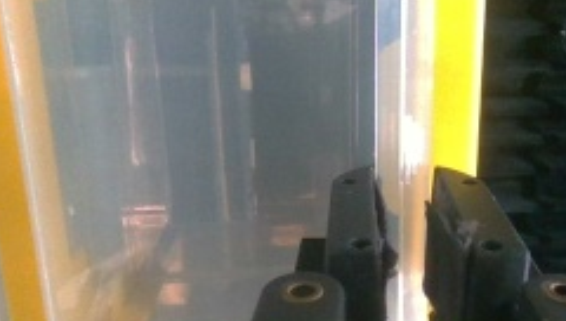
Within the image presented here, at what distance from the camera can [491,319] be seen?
0.07 meters

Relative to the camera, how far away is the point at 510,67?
84.19 inches

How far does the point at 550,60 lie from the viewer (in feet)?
7.02

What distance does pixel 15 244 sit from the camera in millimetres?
99

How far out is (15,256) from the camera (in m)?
0.10

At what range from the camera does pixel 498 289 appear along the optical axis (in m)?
0.07

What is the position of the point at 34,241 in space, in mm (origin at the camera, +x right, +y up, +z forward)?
(-45, -15, 99)

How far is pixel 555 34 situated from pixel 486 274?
2.43 meters

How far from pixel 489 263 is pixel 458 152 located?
0.106ft

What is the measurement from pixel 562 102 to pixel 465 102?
238.3 cm

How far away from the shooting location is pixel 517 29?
83.90 inches

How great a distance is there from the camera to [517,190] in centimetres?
217.1

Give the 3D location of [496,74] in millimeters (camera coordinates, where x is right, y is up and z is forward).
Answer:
(926, 375, 2138)

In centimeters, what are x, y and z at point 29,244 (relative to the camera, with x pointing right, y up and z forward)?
(-4.5, -1.5, 9.9)

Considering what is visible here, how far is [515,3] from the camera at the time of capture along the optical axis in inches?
83.53
